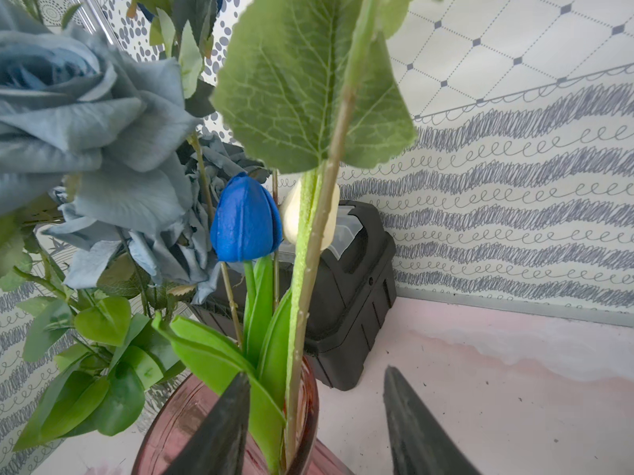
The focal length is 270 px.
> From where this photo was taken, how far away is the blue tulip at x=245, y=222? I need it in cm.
roughly 13.3 cm
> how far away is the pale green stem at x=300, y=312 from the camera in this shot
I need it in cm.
roughly 10.2 cm
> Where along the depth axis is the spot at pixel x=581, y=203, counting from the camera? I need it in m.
roughly 0.303 m
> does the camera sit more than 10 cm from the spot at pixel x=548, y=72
yes
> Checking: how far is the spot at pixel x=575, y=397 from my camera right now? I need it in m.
roughly 0.277 m
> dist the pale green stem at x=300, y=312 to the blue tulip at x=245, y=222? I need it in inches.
roughly 2.1 in
